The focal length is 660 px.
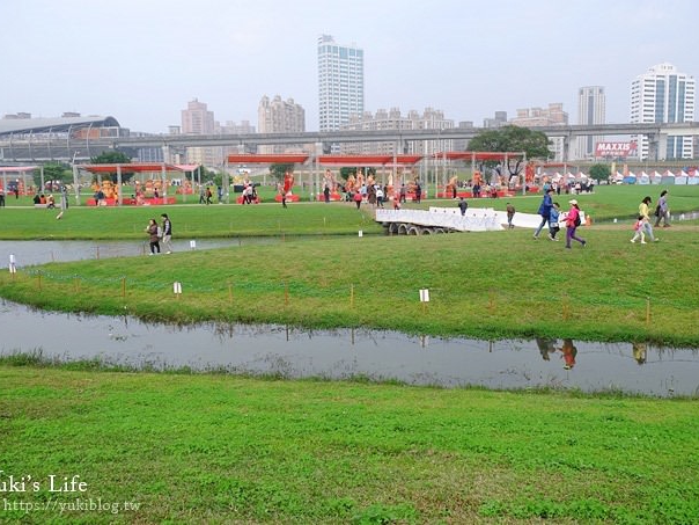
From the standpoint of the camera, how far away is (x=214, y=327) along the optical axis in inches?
871

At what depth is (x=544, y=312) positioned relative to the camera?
21151mm

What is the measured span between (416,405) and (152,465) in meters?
5.03

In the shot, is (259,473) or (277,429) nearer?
(259,473)

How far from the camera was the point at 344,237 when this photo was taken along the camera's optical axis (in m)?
44.8

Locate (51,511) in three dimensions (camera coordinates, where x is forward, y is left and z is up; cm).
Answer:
(771, 347, -290)

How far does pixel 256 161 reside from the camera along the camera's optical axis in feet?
214

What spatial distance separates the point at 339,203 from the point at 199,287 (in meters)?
37.6

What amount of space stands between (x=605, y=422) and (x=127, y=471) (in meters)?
7.37

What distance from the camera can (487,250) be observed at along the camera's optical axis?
2758 cm

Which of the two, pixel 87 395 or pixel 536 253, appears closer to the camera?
pixel 87 395

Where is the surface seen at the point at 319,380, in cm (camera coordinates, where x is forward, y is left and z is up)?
(1558, 70, -280)

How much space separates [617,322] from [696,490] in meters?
12.7

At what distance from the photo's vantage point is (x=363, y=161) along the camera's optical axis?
213 ft

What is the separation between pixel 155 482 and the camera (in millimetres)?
8335

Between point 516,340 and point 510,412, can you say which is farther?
point 516,340

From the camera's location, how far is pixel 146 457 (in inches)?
359

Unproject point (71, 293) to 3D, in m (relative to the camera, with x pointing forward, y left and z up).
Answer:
(26.57, 11.18, -1.25)

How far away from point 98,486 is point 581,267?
20296mm

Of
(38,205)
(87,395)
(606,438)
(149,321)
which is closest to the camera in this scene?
(606,438)

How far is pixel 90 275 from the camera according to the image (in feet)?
97.1

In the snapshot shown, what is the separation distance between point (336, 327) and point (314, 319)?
97 cm

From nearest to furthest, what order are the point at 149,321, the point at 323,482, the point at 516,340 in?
the point at 323,482, the point at 516,340, the point at 149,321
